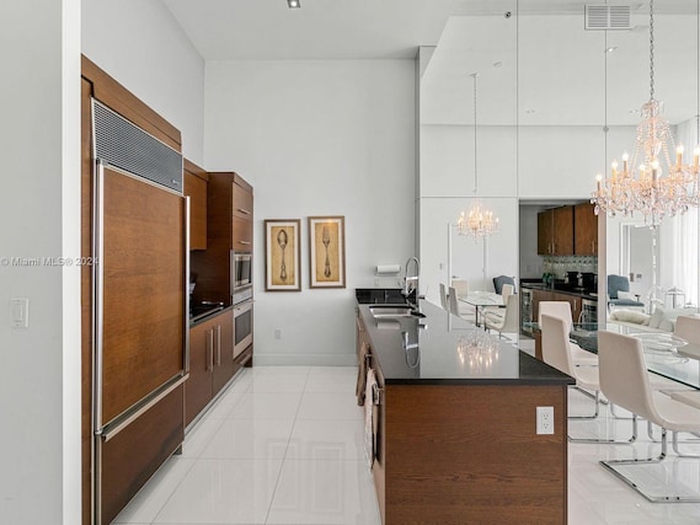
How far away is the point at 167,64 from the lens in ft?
14.3

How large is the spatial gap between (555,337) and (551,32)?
10.6 ft

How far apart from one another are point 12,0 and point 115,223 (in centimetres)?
99

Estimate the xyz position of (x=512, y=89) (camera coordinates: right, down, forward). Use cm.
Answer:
(218, -234, 605)

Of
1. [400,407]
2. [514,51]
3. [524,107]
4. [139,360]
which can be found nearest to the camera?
[400,407]

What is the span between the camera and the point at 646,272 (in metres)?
6.97

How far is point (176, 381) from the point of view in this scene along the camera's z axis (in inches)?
110

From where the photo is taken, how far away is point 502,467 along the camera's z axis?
178 cm

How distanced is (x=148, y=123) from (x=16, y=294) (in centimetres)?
119

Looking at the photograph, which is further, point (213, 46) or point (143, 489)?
point (213, 46)

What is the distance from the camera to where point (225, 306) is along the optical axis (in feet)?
14.4

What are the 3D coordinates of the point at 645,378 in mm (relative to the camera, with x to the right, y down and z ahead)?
(1656, 650, 2549)

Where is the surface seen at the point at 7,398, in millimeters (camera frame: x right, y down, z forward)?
(-1432, 571, 1804)

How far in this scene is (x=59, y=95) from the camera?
178cm

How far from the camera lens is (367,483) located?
8.75 feet

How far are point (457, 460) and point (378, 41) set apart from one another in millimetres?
4647

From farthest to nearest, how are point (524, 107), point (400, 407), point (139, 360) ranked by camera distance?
point (524, 107), point (139, 360), point (400, 407)

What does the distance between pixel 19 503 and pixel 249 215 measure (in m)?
3.78

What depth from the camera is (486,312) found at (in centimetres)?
627

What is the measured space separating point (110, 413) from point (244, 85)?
4.57m

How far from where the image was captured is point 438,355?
217 centimetres

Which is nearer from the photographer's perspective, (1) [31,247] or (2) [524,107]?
(1) [31,247]

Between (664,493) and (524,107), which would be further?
(524,107)
